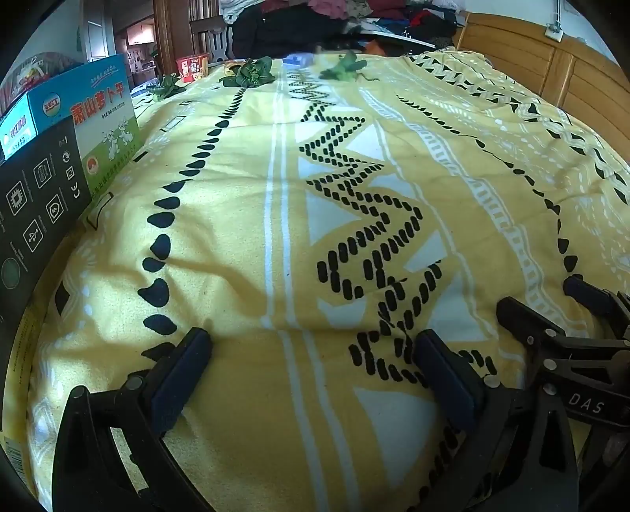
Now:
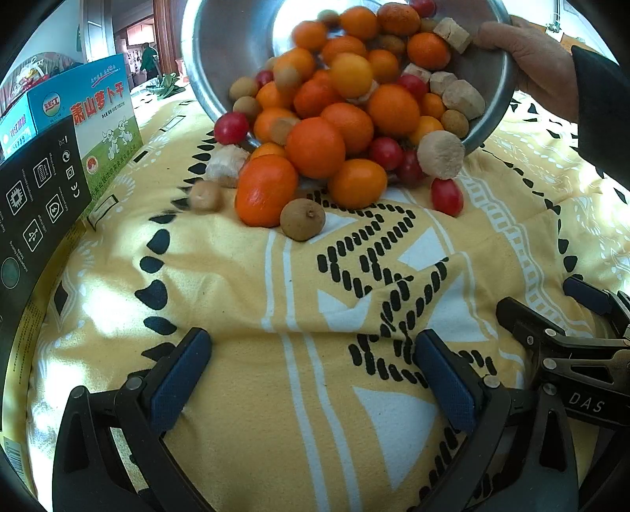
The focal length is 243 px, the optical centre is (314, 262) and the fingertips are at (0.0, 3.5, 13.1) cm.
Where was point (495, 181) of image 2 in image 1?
[496, 181]
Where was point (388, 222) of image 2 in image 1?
[393, 223]
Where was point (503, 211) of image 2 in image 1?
[503, 210]
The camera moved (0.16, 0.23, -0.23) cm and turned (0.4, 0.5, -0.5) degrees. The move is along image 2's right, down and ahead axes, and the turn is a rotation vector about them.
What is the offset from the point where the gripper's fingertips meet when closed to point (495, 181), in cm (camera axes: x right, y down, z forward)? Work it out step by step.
In image 1: (496, 181)
Lens distortion: too large to triangulate
Depth by eye ≈ 17.5 cm
Right of the camera ≈ 17.4 cm
Down from the camera ≈ -7.8 cm
Offset = (right, down, depth) - fingertips = (17.4, -7.8, 17.5) - (0.0, 3.5, 13.1) = (17.4, -11.3, 4.4) cm
If I closed now, would that point be between the fingertips? no
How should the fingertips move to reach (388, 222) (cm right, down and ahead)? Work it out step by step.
In image 1: (393, 223)
Lens distortion: small
Corrected for the turn = (393, 223) rotated by (-0.4, -0.5, 0.5) degrees = (391, 226)
Disparity in y = 226 - 222 = 4 px, too small to triangulate
Depth by eye ≈ 14.2 cm
Right of the camera ≈ 4.5 cm
Down from the camera ≈ -2.5 cm
Offset = (right, down, depth) - fingertips = (4.5, -2.5, 14.2) - (0.0, 3.5, 13.1) = (4.5, -6.0, 1.1) cm
If I closed now, would that point be between the fingertips? no
